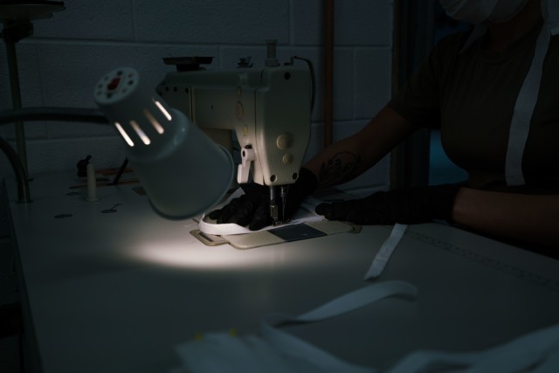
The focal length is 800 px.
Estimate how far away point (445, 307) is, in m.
0.981
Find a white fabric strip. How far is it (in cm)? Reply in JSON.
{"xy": [526, 111], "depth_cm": 139.1}
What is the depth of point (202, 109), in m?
1.345
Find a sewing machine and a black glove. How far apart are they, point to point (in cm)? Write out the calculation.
Sewing machine: at (250, 115), depth ≈ 120.5 cm
Black glove: at (395, 205), depth ≈ 128.2 cm
Offset in the image plane ≈ 26.8 cm
Depth offset = 128.2 - 120.5 = 7.7 cm
Distance = √(offset in the image plane² + depth offset²) = √(26.8² + 7.7²) = 27.9 cm
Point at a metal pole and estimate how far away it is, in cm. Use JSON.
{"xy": [16, 100], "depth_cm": 152.8}
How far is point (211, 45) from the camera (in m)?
1.845
